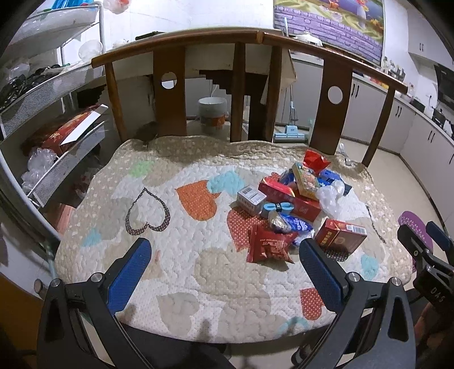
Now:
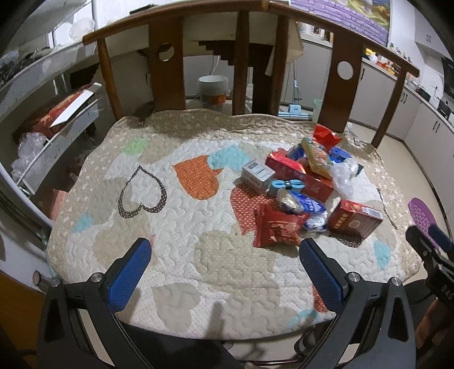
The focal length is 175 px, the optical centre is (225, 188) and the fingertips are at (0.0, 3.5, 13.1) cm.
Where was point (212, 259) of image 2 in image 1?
[211, 272]
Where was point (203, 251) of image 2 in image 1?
[203, 266]
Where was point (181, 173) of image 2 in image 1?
[183, 196]
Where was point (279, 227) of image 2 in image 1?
[269, 244]
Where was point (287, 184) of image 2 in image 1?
[277, 206]
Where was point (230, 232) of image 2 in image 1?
[226, 249]
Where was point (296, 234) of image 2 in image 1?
[283, 250]
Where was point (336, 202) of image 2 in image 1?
[323, 221]
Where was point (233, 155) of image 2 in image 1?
[230, 180]
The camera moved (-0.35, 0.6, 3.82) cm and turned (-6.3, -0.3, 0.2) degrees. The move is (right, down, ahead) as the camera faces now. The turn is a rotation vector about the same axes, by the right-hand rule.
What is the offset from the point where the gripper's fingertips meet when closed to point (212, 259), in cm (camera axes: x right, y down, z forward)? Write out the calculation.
In image 1: (211, 272)
Lens distortion: too large to triangulate
Estimated depth ≈ 22.7 cm
Right of the camera ≈ -1.8 cm
Down from the camera ≈ 9.8 cm
From the fingertips = (right, down, depth) − fingertips = (-1.8, 9.8, 22.7) − (0.0, 3.5, 13.1) = (-1.8, 6.3, 9.6) cm
If I closed now, would that point be between the fingertips? no
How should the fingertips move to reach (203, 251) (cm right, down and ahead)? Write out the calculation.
In image 1: (203, 266)
Lens distortion: small
Corrected for the turn = (203, 266) rotated by (6.3, 0.3, -0.2) degrees = (205, 244)
Disparity in y = 244 − 251 = -7 px, too small to triangulate
Estimated depth ≈ 23.4 cm
Right of the camera ≈ -3.1 cm
Down from the camera ≈ 8.9 cm
From the fingertips = (right, down, depth) − fingertips = (-3.1, 8.9, 23.4) − (0.0, 3.5, 13.1) = (-3.1, 5.4, 10.3) cm
If I closed now, would that point be between the fingertips? no
